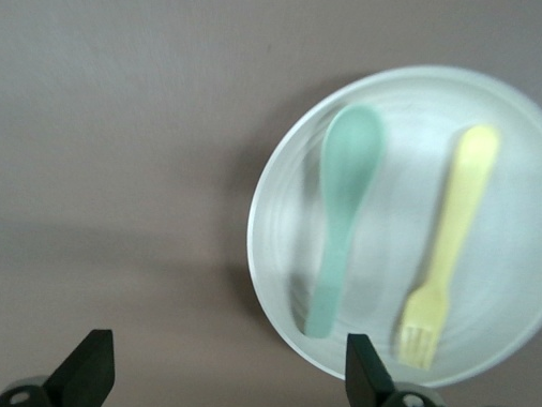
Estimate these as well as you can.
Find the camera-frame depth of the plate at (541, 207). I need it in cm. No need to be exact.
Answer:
Roughly 27 cm.
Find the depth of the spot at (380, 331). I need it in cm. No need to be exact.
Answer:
Roughly 29 cm.
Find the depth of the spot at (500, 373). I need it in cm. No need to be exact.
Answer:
Roughly 30 cm.
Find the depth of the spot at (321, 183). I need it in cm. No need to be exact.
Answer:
Roughly 26 cm.
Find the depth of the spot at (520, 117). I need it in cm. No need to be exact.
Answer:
Roughly 26 cm.
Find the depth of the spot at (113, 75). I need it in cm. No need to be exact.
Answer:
Roughly 24 cm.
